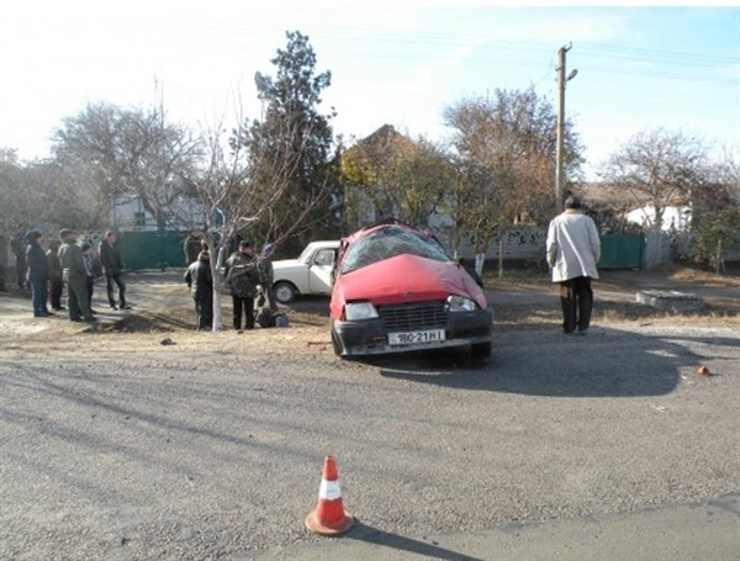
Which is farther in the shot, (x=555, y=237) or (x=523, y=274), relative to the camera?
(x=523, y=274)

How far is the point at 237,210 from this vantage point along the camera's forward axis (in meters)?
11.1

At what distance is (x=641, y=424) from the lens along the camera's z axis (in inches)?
169

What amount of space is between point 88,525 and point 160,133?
15655 millimetres

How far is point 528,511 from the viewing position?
10.2 ft

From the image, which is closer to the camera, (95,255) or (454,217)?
(95,255)

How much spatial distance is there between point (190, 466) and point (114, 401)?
1.67m

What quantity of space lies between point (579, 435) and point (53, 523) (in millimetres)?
3413

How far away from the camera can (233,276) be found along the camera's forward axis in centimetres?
1076

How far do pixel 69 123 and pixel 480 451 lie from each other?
43793 mm

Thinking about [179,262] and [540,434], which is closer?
[540,434]

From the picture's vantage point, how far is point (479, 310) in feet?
19.2

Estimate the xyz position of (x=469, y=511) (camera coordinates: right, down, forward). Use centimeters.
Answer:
(55, 128, 312)

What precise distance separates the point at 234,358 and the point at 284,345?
82cm

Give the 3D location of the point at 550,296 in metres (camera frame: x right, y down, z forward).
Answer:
(5.77, 0.51, 17.88)

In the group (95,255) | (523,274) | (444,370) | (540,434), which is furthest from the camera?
(523,274)

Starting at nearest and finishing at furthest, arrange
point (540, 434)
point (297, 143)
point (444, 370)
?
1. point (540, 434)
2. point (444, 370)
3. point (297, 143)

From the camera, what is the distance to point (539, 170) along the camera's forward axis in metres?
23.8

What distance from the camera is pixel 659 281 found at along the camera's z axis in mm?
22375

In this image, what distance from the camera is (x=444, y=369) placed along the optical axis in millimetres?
5891

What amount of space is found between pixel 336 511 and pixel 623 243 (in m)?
24.9

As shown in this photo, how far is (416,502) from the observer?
3.20 metres

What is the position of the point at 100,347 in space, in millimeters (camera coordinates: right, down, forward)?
(-3683, 910, 7652)
